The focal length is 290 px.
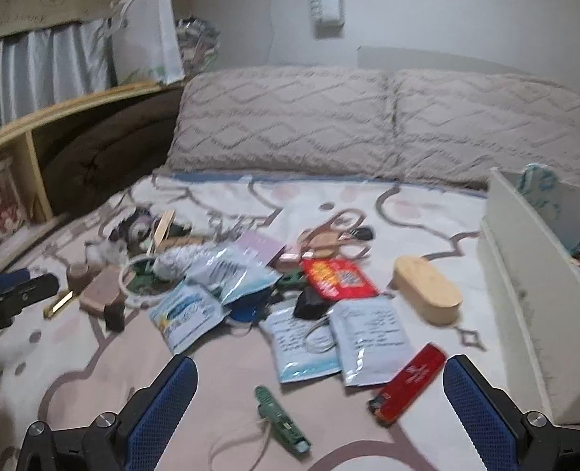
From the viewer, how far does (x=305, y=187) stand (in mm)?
529

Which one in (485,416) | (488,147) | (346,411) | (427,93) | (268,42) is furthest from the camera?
(268,42)

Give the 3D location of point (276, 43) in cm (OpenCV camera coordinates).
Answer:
(-8.7, -90.3, 114.2)

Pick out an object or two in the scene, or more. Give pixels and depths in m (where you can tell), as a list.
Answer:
- red case [408, 382]: 0.178 m
- wooden oval box [427, 289]: 0.250 m
- cord [266, 440]
- white box [550, 326]: 0.127 m

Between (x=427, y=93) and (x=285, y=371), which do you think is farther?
(x=427, y=93)

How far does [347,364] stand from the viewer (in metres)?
0.197

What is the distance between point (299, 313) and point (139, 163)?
0.729 m

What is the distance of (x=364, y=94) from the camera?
0.728 meters

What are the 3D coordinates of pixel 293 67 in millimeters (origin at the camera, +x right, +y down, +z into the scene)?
(-2, -527, 801)

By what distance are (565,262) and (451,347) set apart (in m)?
0.127

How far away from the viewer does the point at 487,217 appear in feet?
1.033

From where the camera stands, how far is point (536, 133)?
540mm

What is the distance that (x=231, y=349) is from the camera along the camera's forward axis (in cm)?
23.8

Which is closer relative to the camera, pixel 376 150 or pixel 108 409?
pixel 108 409

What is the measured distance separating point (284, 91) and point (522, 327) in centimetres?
79.4

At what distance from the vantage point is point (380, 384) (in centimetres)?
18.8

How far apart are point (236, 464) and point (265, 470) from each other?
19mm

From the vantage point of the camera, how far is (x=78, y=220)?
1.985 feet
